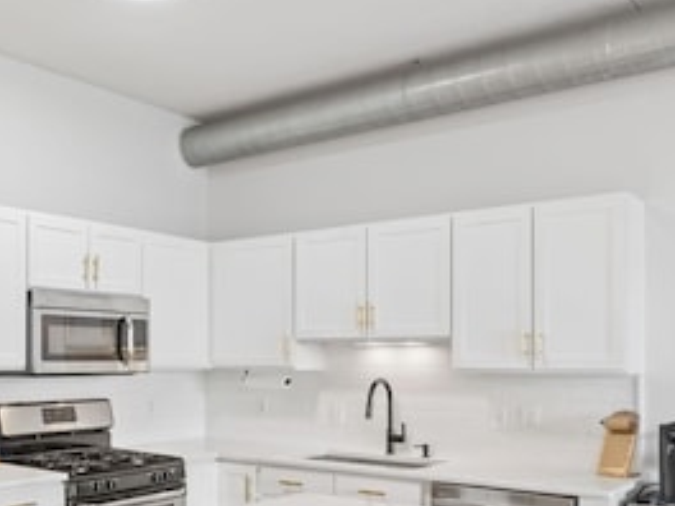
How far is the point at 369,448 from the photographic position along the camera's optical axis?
4728mm

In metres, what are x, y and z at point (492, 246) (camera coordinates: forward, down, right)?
(4.10, -0.01, 0.73)

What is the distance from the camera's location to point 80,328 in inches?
161

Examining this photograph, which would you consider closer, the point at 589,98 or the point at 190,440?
the point at 589,98

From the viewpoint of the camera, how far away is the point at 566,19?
13.6 feet

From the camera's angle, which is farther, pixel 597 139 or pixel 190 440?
pixel 190 440

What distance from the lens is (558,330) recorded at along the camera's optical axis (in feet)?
12.8

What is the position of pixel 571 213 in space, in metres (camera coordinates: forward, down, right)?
(3.93, -0.16, 1.04)

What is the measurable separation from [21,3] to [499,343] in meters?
2.73

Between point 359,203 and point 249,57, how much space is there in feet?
3.59

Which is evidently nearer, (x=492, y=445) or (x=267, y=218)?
(x=492, y=445)

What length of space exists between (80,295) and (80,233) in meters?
0.33

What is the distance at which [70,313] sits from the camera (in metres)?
4.03

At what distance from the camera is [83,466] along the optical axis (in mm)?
3721

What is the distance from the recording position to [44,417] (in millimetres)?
4137

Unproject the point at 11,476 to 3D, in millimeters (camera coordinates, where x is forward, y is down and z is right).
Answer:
(3395, 998, -1462)

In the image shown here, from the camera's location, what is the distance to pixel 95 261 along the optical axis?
167 inches

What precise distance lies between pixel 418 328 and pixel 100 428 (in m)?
1.88

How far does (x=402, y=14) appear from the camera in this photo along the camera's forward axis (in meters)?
4.00

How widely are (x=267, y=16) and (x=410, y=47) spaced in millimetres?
820

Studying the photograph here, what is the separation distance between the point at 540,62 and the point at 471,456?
1.99 meters
